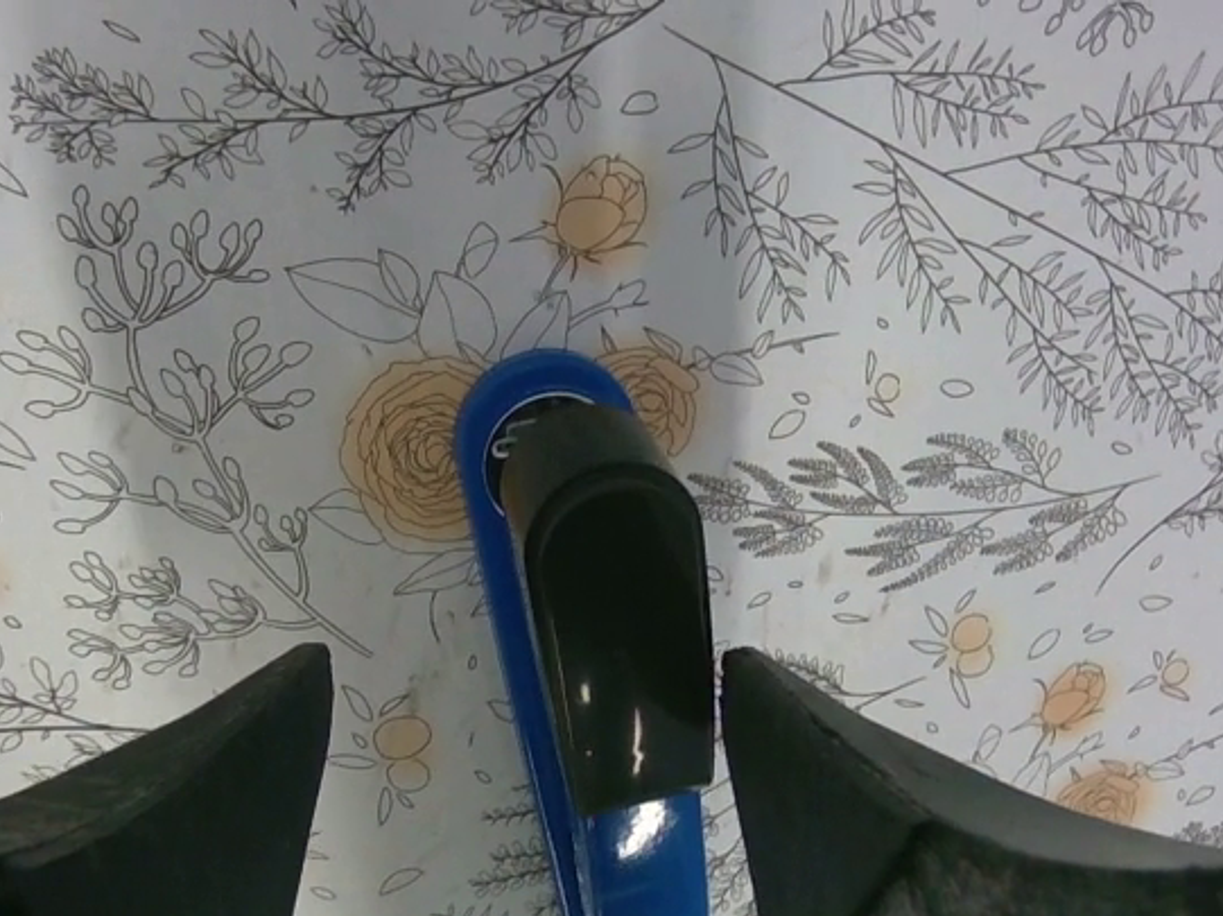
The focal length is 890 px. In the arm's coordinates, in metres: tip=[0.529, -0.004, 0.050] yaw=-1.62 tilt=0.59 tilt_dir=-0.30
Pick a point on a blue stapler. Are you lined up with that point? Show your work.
Blue stapler: pixel (582, 519)
Where the gripper would land: (523, 663)
Offset right in the image: about 0.006 m
Offset up in the image: about 0.029 m
Image right, in the arm's axes = (cos(yaw), sin(yaw)) = (cos(-1.62), sin(-1.62)) = (-0.049, -0.999)
Image up, in the arm's axes = (-sin(yaw), cos(yaw)) = (0.999, -0.049)
Move = offset right * image right + offset up * image up = 0.006 * (-0.049, -0.999) + 0.029 * (0.999, -0.049) = (0.029, -0.007) m
New position = tip + move = (0.529, -0.004) + (0.029, -0.007) = (0.558, -0.011) m
Distance to move = sqrt(0.029^2 + (-0.007)^2) = 0.030 m
Lined up (within 0.02 m)? 0.030 >= 0.02, so no
